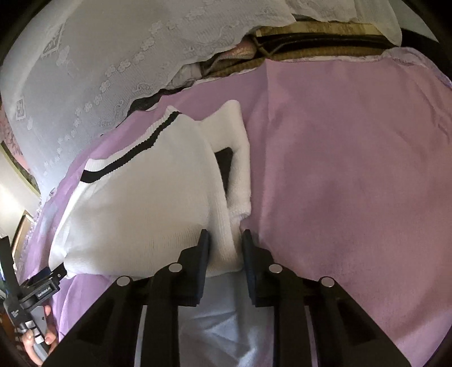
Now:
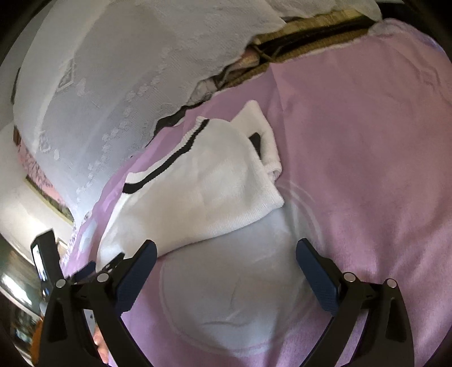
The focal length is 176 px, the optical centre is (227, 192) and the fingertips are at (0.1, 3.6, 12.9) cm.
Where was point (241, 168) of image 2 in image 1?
[198, 193]
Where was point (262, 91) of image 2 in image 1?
[248, 90]
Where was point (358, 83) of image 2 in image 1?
[367, 108]
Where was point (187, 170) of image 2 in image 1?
[144, 172]
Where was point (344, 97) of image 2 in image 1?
[348, 122]
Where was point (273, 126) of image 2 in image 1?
[251, 141]
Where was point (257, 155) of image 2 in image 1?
[221, 184]
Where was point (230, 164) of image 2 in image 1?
[187, 183]
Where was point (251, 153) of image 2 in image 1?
[213, 177]
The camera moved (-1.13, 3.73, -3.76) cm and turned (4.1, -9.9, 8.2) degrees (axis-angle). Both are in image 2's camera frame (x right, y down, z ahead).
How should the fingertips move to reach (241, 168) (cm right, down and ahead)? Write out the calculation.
Same point in image 1: (198, 193)
Lens distortion: small
With the camera's turn undone = (198, 193) rotated by (-4.1, 9.9, -8.2) degrees = (230, 207)
Shift in y = 207 - 168 = 39 px
Pixels from centre = 207 - 192 = 15 px
Depth = (focal length * move down - pixels from centre * move ahead) / shift = (176 * 3.73 - 15 * (-3.76)) / 39 = (656.48 - (-56.4)) / 39 = 712.88 / 39 = 18.3 cm
Right of the camera = (x - centre x) * depth / focal length = (241 - 227) * 18.3 / 176 = 1.5 cm
Down from the camera = (y - centre y) * depth / focal length = (168 - 192) * 18.3 / 176 = -2.5 cm
From the fingertips = (right, down, depth) - fingertips = (1.5, -2.5, 18.3) - (0.1, 3.6, 12.9) = (1.4, -6.1, 5.4) cm
Between the fingers? no
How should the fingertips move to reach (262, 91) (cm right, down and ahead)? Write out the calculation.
Same point in image 1: (248, 90)
Lens distortion: too large to triangulate
Depth ~ 27.1 cm
Right of the camera ~ 6.2 cm
Down from the camera ~ -18.0 cm
From the fingertips = (right, down, depth) - fingertips = (6.2, -18.0, 27.1) - (0.1, 3.6, 12.9) = (6.1, -21.6, 14.2) cm
Between the fingers? no
